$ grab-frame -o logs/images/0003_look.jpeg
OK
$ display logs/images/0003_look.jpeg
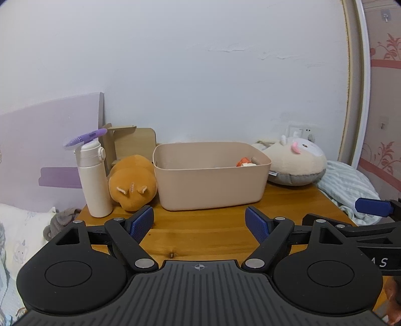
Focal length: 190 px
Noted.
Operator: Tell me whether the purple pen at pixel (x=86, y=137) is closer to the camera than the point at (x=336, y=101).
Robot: yep
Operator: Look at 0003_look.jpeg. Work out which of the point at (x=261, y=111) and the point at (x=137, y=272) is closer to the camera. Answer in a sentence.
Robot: The point at (x=137, y=272) is closer to the camera.
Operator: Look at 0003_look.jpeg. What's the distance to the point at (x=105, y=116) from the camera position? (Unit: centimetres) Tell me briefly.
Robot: 68.7 centimeters, roughly.
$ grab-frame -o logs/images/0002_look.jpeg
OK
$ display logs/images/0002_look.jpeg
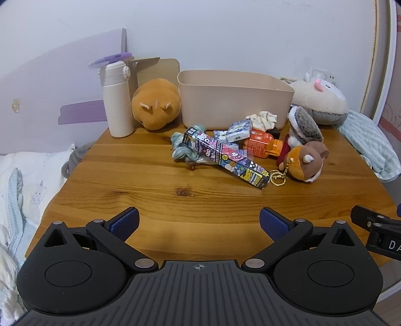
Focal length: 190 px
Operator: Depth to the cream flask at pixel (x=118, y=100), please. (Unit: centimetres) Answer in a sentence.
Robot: The depth is 37.2 centimeters.
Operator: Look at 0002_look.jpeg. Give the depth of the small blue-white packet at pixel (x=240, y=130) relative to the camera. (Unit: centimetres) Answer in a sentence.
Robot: The small blue-white packet at pixel (x=240, y=130) sits about 35.9 centimeters away.
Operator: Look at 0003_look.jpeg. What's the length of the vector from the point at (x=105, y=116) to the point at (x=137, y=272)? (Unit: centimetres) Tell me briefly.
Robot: 76.5 centimeters or so.
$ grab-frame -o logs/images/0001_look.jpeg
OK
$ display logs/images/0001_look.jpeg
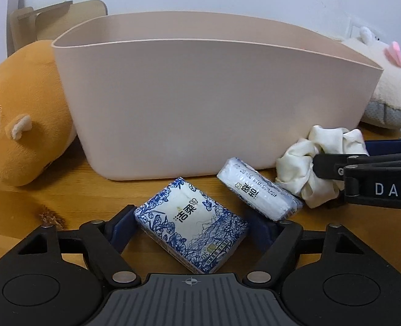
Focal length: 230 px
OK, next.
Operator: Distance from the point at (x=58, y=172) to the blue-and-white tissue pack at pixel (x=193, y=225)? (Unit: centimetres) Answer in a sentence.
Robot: They're about 14.4 centimeters apart.
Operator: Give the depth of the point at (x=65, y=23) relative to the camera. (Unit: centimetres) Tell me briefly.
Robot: Maybe 32.4 centimeters.
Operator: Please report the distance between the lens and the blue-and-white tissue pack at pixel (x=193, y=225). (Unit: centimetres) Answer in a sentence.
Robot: It's about 13.1 centimeters away.
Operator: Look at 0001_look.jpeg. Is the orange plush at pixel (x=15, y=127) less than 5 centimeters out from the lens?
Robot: nope
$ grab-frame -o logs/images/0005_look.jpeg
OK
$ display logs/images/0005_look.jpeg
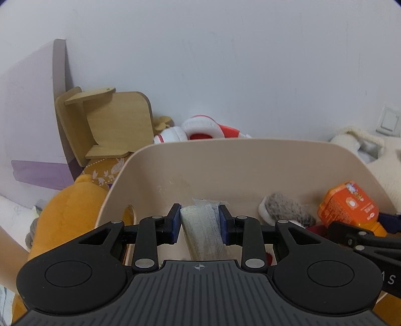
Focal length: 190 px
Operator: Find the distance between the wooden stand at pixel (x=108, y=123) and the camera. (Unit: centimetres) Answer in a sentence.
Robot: The depth is 35.4 centimeters.
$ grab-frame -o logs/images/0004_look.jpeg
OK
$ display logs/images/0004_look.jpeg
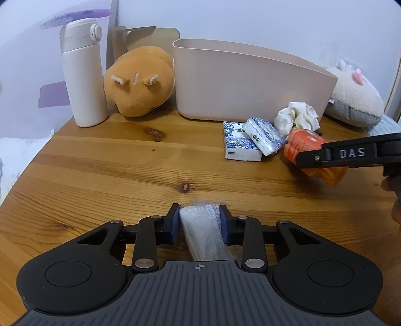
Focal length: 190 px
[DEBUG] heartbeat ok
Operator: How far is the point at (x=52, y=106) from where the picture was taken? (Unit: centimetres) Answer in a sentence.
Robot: The camera is 53.9 centimeters from the point at (x=52, y=106).
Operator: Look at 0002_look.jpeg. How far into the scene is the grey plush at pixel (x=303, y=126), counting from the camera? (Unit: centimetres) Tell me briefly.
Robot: Approximately 31.7 centimeters.
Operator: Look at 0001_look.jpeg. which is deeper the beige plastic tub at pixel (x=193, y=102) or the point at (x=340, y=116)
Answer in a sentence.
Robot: My answer is the point at (x=340, y=116).
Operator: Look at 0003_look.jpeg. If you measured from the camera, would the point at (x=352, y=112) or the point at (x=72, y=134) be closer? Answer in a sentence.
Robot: The point at (x=72, y=134) is the nearer one.
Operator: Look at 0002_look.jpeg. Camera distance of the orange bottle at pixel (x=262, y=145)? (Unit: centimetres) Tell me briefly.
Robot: Around 35.2 centimeters.
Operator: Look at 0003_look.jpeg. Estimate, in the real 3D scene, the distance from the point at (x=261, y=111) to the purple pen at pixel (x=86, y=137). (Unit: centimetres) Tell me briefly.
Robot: About 65.5 centimeters apart.
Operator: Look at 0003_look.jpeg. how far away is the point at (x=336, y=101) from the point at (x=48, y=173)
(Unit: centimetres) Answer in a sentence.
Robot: It's about 143.2 centimeters.
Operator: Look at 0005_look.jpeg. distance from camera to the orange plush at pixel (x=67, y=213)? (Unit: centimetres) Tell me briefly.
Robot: Maybe 14.3 centimeters.
